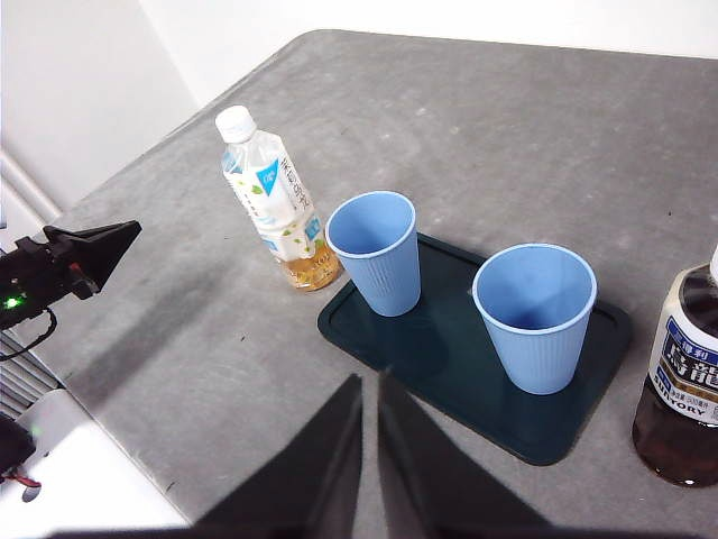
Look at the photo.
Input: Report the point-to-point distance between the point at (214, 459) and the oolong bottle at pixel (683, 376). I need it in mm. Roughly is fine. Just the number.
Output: 373
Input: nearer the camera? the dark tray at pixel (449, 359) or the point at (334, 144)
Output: dark tray at pixel (449, 359)
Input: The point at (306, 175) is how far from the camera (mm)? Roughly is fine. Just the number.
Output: 699
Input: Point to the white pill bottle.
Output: No white pill bottle visible.
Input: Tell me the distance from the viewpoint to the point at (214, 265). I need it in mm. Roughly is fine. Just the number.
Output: 625
